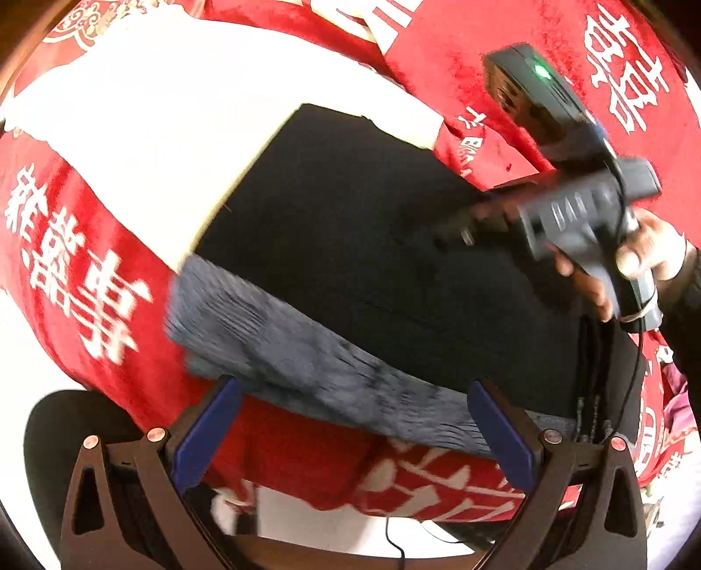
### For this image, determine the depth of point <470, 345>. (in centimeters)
I'd estimate 15cm.

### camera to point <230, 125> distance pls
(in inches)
Roughly 7in.

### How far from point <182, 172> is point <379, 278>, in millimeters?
Approximately 155mm.

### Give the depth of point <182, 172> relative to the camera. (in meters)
Its depth is about 0.15m.

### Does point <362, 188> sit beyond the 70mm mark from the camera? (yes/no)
Yes.

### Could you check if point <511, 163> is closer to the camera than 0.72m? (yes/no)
Yes.

